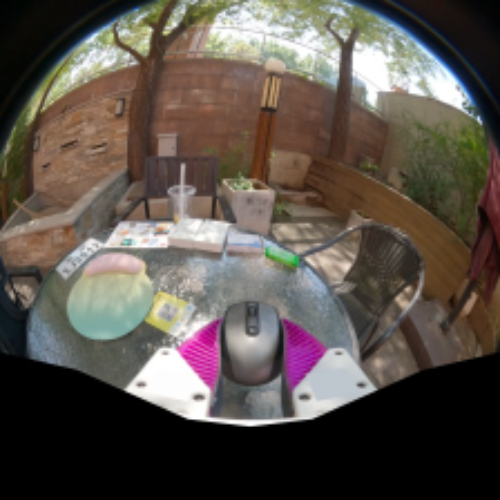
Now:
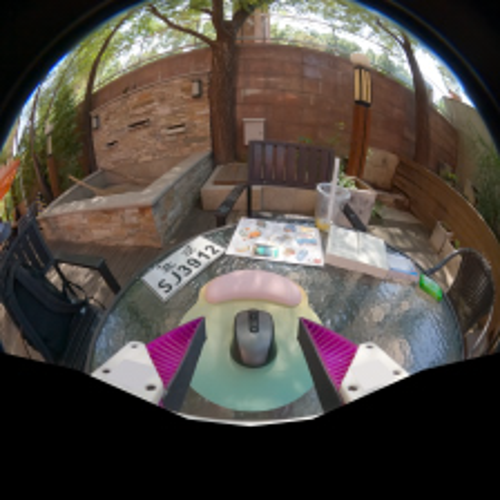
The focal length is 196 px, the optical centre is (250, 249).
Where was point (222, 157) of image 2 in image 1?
[136, 174]
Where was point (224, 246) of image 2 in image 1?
[103, 243]
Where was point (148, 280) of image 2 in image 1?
[58, 269]
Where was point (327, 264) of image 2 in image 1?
[169, 246]
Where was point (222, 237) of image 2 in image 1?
[104, 237]
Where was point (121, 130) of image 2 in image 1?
[54, 152]
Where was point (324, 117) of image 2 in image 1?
[235, 126]
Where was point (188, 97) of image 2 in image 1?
[112, 116]
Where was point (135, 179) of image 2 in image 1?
[63, 201]
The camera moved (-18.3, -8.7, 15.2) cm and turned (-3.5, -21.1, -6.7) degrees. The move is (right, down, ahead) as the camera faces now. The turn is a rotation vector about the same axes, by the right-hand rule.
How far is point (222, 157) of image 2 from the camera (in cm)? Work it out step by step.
In image 1: (136, 174)
Lens distortion: too large to triangulate
Estimated depth ≈ 275.6 cm
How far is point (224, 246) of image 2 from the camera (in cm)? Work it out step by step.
In image 1: (103, 243)
Lens distortion: too large to triangulate
Estimated depth ≈ 44.4 cm
